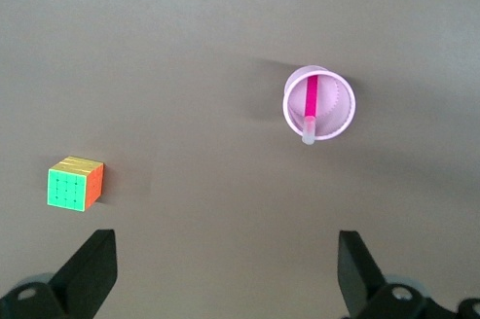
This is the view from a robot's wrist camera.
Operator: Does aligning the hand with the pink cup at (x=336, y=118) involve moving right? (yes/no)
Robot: yes
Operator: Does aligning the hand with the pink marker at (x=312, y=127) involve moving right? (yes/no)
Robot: yes
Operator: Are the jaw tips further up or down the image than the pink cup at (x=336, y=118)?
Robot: down
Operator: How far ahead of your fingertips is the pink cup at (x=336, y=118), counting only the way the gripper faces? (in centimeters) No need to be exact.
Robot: 36 centimeters
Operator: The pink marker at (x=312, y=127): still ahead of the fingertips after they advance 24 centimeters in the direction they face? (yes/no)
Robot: yes
